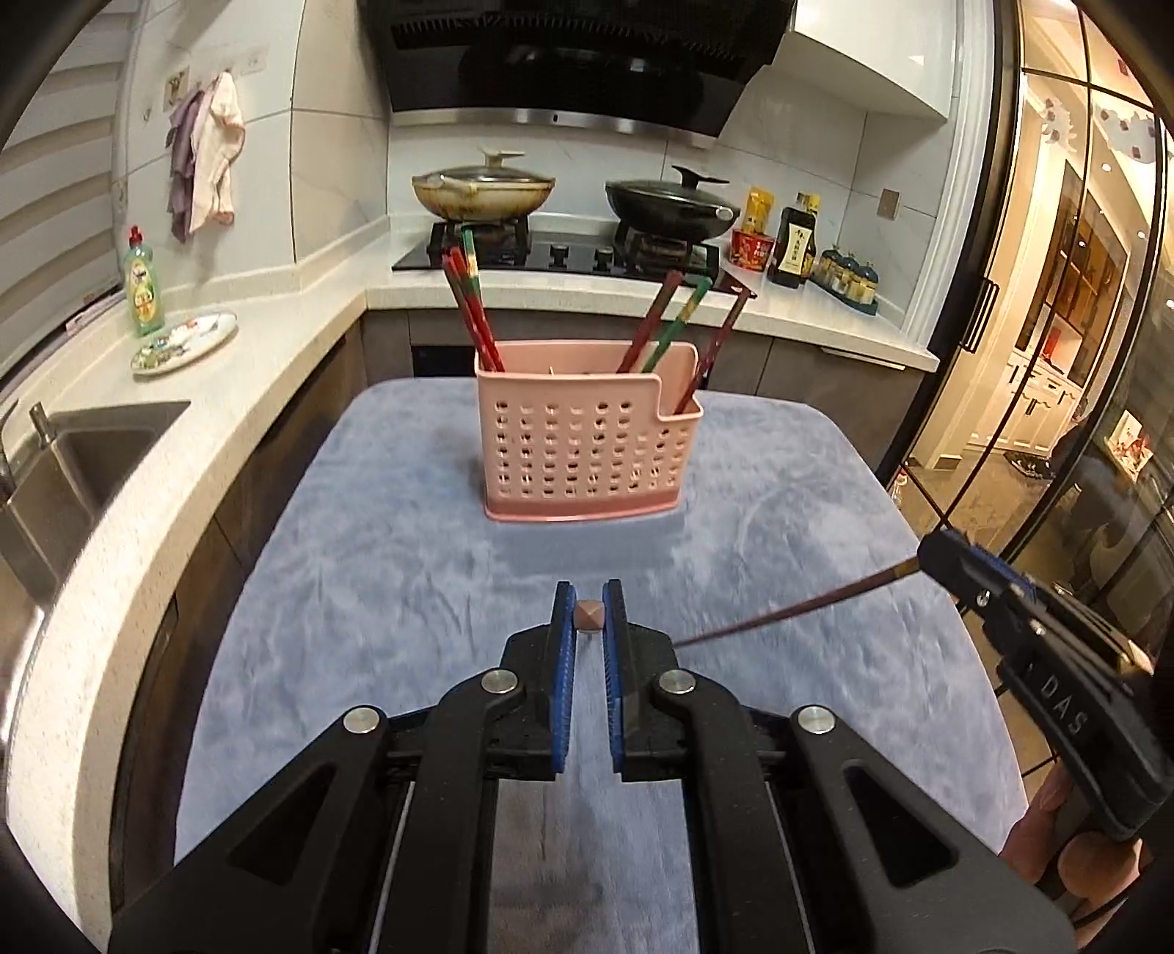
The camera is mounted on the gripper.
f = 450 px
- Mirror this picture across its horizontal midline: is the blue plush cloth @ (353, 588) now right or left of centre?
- Left
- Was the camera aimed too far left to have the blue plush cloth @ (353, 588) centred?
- No
